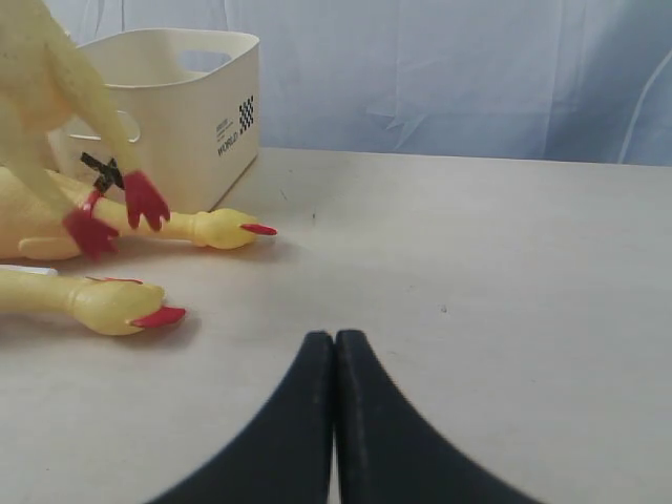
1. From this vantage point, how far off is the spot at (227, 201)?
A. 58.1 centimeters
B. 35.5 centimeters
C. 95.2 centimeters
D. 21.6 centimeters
A
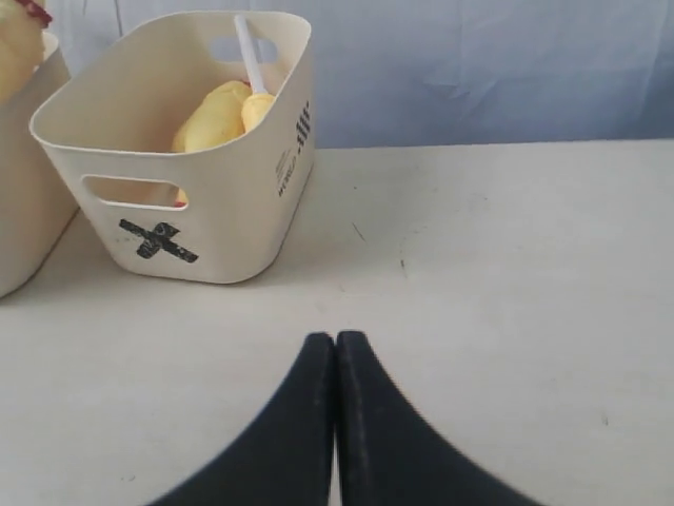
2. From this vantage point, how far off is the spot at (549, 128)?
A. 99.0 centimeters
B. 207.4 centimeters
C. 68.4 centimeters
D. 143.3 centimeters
C
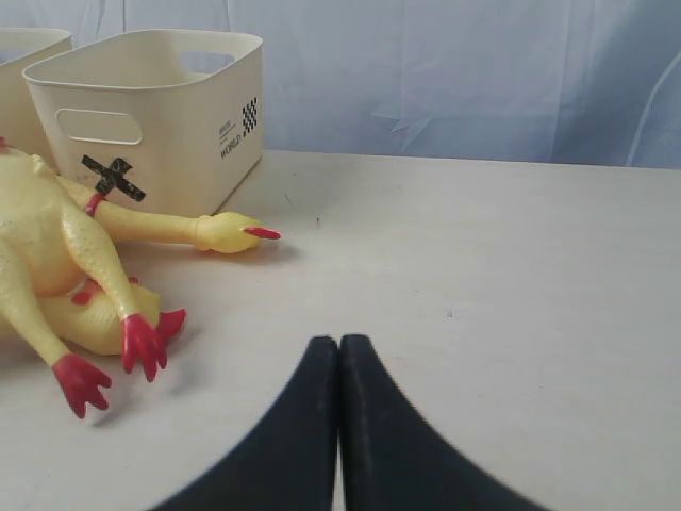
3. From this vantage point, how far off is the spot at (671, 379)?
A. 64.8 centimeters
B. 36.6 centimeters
B
